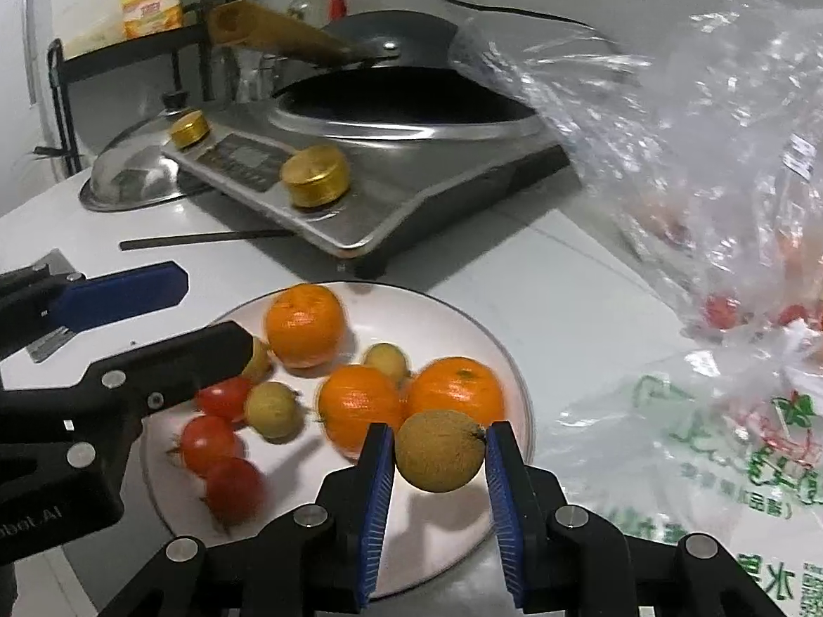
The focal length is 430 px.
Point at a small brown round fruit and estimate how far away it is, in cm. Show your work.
Pixel: (438, 449)
Edge pixels: (439, 410), (439, 492)
Size in pixels = 492 − 410 = 82 px
Actual size ≈ 2.3 cm
Distance = focal length × actual size / size in pixels = 430 × 2.3 / 82 = 12.1 cm
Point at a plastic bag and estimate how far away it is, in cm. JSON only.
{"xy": [699, 147], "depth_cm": 24.5}
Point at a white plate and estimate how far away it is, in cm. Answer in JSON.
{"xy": [430, 531], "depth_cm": 16.0}
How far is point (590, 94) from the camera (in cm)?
35.8
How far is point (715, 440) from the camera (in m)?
0.201
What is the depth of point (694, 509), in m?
0.176
